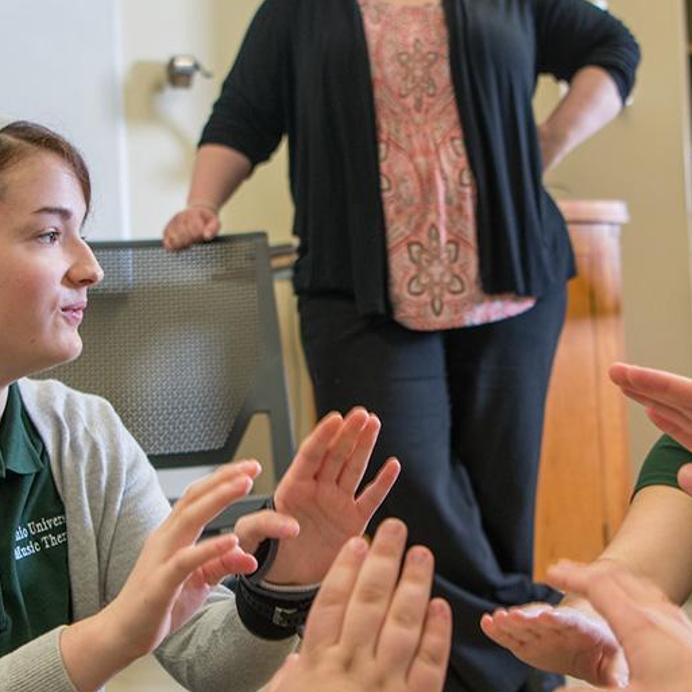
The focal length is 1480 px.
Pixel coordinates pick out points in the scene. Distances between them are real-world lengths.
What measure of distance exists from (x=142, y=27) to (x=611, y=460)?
77.4 inches

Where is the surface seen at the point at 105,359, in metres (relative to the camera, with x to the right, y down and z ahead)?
(-0.49, 0.03, 3.03)

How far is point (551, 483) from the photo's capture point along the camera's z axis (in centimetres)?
380

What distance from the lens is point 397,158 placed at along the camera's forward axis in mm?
2839

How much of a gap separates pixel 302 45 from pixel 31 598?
159 centimetres

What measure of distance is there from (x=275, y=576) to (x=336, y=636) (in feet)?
1.94

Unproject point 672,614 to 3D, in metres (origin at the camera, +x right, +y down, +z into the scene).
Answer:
(0.22, 0.18, 0.99)

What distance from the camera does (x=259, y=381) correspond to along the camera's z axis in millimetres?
3094

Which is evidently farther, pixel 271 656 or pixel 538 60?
pixel 538 60

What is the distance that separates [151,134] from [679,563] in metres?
3.09

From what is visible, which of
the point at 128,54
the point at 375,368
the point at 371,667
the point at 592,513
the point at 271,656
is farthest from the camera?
the point at 128,54

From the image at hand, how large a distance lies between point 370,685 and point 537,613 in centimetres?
50

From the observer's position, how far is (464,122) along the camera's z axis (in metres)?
2.85

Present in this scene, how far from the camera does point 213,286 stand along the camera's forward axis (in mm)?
3094

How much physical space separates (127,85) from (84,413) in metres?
2.90

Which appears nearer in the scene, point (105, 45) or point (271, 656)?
point (271, 656)

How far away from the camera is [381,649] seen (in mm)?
921

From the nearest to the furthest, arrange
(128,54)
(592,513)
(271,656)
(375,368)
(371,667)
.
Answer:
(371,667), (271,656), (375,368), (592,513), (128,54)

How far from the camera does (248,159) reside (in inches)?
122

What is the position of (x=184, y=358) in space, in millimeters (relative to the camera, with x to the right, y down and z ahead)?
(-333, 25, 3064)

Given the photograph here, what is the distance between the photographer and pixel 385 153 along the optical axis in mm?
2842

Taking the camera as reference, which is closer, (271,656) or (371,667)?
(371,667)

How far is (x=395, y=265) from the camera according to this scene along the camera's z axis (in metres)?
2.79
